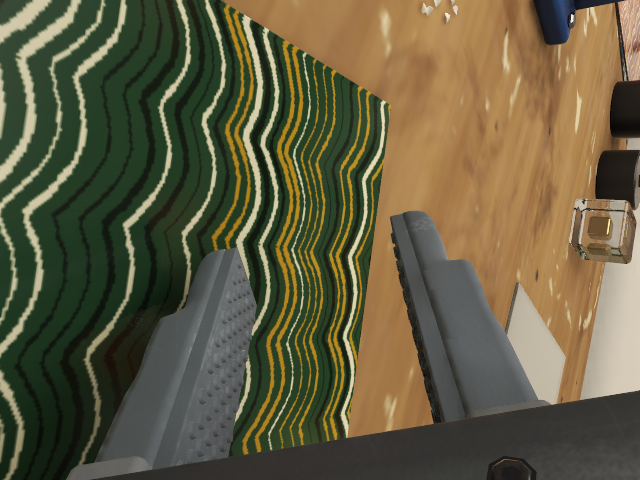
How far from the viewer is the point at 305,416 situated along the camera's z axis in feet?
0.71

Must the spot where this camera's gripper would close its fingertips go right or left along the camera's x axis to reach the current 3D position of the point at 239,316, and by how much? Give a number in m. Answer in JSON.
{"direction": "left", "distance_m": 0.020}

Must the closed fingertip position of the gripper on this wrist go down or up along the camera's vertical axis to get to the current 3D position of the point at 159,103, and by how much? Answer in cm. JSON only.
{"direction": "up", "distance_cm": 4.3}

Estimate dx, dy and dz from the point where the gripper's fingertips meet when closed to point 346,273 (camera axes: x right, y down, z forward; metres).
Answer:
(0.011, 0.008, 0.078)

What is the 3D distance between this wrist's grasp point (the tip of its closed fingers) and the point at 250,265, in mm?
39

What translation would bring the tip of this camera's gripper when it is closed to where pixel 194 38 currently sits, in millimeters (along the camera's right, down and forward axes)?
(-36, -63, 4)

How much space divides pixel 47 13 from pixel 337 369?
0.17 metres

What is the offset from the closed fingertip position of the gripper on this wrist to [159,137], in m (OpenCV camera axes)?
(-0.044, -0.034, -0.003)

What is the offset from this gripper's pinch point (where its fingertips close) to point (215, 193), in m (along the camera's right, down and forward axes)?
(-0.032, -0.020, 0.015)

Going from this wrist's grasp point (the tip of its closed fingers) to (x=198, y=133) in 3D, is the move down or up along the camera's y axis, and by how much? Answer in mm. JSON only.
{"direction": "up", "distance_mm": 37}

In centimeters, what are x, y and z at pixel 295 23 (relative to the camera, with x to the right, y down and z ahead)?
(-0.9, -7.6, 19.3)

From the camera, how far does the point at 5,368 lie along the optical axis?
0.12m

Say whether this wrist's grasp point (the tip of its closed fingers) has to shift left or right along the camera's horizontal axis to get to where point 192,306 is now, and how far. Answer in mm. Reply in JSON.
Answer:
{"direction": "left", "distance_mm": 29}

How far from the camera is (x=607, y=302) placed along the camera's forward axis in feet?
2.46

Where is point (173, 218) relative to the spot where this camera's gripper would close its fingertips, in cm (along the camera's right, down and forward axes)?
(-4.2, -1.2, 0.4)

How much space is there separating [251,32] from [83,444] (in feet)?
0.42

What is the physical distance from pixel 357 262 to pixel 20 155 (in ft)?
0.47

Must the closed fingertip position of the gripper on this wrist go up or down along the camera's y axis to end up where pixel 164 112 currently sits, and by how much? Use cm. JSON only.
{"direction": "up", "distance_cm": 4.1}

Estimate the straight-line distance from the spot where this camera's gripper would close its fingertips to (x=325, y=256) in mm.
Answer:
65

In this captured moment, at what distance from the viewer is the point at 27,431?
0.13 metres
